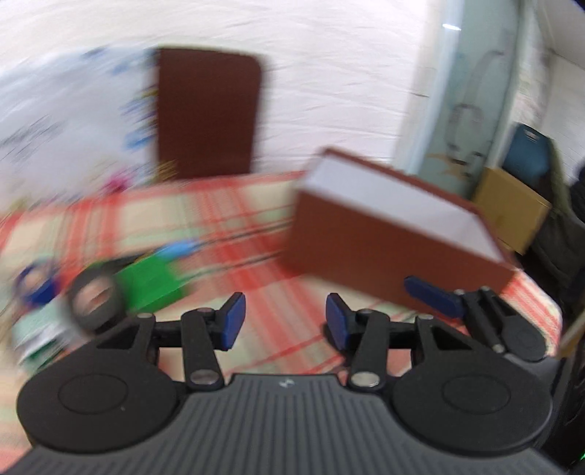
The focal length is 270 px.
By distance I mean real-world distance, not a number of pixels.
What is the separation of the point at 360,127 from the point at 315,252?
49.0 centimetres

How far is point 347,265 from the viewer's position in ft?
0.95

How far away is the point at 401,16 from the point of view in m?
0.49

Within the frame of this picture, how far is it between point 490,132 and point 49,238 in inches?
65.71

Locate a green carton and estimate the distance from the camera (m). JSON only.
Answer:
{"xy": [151, 281], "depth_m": 0.248}

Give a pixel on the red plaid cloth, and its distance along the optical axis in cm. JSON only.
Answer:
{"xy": [234, 227], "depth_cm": 37.4}

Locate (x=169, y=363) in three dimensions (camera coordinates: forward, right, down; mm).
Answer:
(199, -98, 109)

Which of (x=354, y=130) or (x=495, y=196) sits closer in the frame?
(x=354, y=130)

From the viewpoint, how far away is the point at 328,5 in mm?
406

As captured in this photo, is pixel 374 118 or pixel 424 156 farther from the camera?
pixel 424 156

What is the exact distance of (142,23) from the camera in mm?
287

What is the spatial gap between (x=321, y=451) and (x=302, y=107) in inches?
23.15

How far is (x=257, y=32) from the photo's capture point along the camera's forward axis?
39.1 centimetres

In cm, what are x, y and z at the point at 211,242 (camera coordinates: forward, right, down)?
(34.2, -9.4, 0.8)

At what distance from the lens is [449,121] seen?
796 millimetres

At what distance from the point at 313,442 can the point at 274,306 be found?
23.9cm

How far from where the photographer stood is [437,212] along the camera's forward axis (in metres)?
0.40

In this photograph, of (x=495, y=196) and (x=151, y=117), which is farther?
(x=495, y=196)

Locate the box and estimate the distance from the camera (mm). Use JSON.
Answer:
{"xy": [387, 238], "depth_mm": 253}

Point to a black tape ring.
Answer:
(95,301)

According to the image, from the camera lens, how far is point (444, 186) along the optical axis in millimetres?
1029
